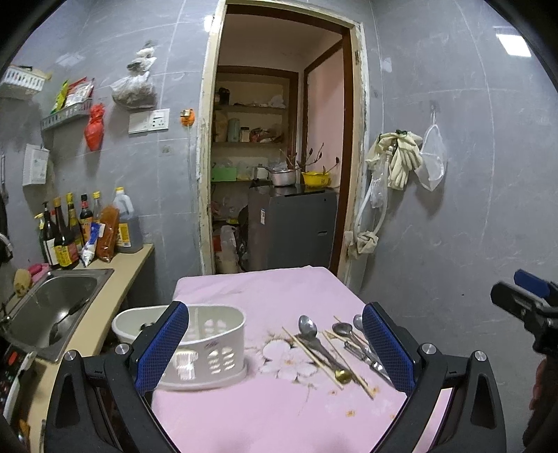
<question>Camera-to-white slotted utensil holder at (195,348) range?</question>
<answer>Around 0.234 m</answer>
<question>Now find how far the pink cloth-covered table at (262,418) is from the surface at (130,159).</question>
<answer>Around 0.906 m</answer>
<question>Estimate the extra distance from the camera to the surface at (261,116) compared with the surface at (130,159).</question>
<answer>Around 1.280 m</answer>
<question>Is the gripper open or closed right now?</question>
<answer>The gripper is open, with its two jaws spread apart.</answer>
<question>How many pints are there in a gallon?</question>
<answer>There are eight pints in a gallon.</answer>
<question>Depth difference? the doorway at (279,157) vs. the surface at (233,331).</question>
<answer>Around 1.880 m</answer>
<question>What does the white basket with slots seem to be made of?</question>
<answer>It seems to be made of plastic.</answer>
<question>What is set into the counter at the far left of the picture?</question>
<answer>A metal sink</answer>
